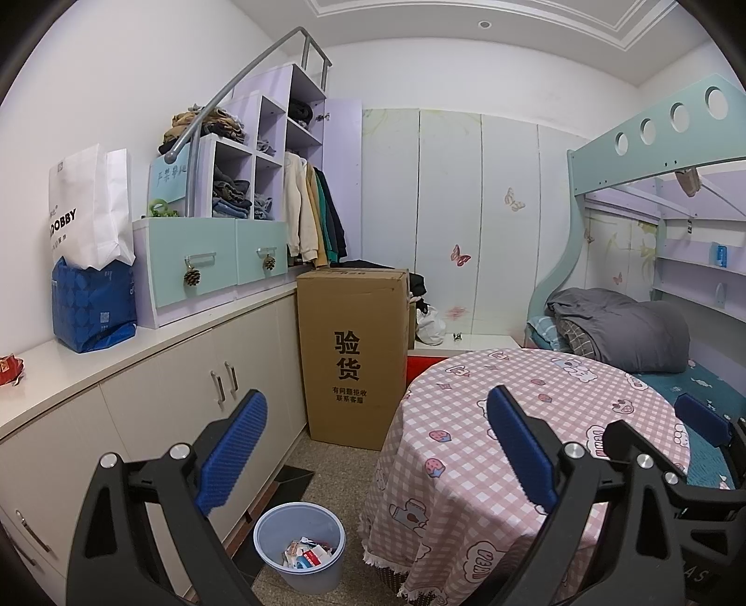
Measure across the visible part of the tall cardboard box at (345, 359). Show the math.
Physical size ≈ 44.8 cm
Endpoints: (301, 359), (406, 359)
Apparent size = 406 − 301 = 105 px
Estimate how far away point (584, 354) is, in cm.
102.8
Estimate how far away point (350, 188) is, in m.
1.609
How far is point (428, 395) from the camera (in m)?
0.473
